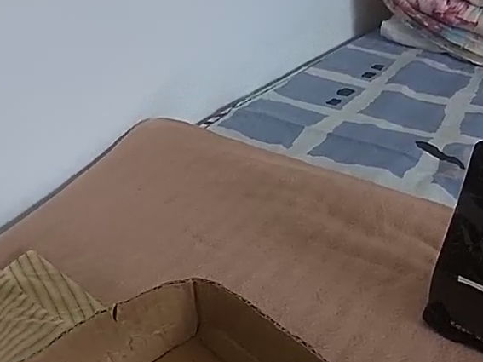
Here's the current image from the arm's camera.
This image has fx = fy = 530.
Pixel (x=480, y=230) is 0.091 m above the bed.
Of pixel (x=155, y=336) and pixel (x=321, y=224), pixel (x=155, y=336) is higher.
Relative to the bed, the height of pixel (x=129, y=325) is 0.046 m.
